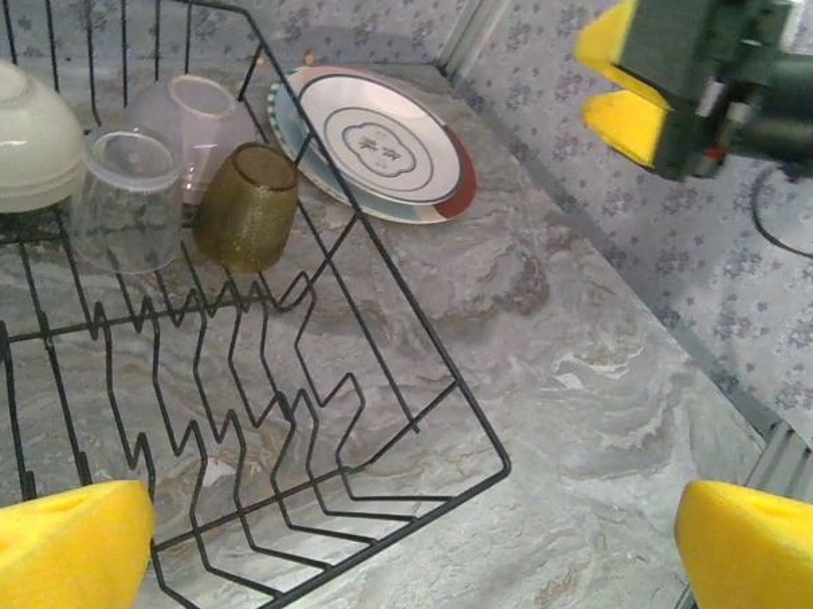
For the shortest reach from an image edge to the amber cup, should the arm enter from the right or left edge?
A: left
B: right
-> A
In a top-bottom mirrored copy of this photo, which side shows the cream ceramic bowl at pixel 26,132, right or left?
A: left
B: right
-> A
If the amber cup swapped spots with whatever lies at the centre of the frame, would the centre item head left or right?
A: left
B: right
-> A
